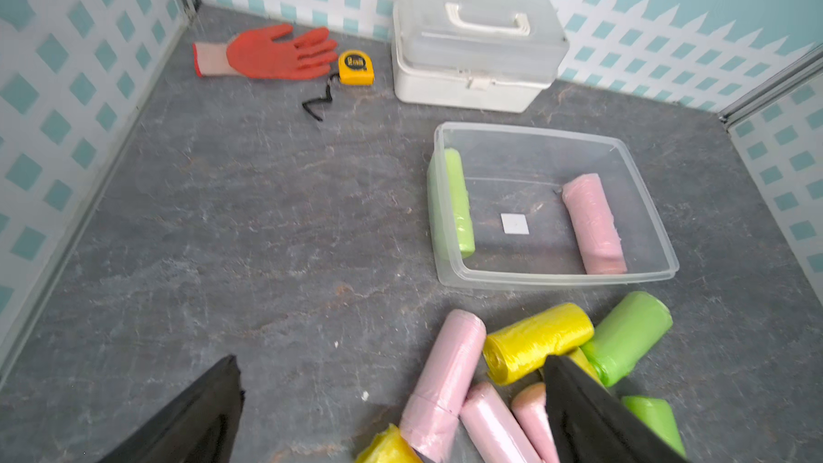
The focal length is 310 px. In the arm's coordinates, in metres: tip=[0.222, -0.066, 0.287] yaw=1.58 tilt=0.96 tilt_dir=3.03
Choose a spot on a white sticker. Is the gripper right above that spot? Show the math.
White sticker: pixel (513, 220)
Spot straight below the gripper: (343, 376)
Error right in the picture ≈ 0.243 m
Error up in the picture ≈ 0.197 m
Picture right, in the arm's axes = (cos(yaw), sin(yaw)) = (cos(1.58), sin(1.58)) = (-0.009, 1.000)
Picture up, in the arm's axes = (-sin(yaw), cos(yaw)) = (-1.000, -0.009)
Move = error right * picture right + error up * picture up = 0.243 * (-0.009, 1.000) + 0.197 * (-1.000, -0.009) = (-0.199, 0.241) m
Target = tip + move = (0.222, -0.066) + (-0.199, 0.241) = (0.023, 0.175) m
Distance to move = sqrt((-0.199)^2 + 0.241^2) = 0.313 m
Lined up (within 0.02 m)? 0.313 >= 0.02, so no
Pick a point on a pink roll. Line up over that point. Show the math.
Pink roll: pixel (428, 425)
Spot straight below the gripper: (343, 376)
Error right in the picture ≈ 0.081 m
Error up in the picture ≈ -0.039 m
Picture right, in the arm's axes = (cos(yaw), sin(yaw)) = (cos(1.58), sin(1.58)) = (-0.009, 1.000)
Picture up, in the arm's axes = (-sin(yaw), cos(yaw)) = (-1.000, -0.009)
Move = error right * picture right + error up * picture up = 0.081 * (-0.009, 1.000) + (-0.039) * (-1.000, -0.009) = (0.038, 0.081) m
Target = tip + move = (0.222, -0.066) + (0.038, 0.081) = (0.260, 0.015) m
Distance to move = sqrt(0.038^2 + 0.081^2) = 0.089 m
Lined up before the move (within 0.02 m)? 0.089 >= 0.02, so no
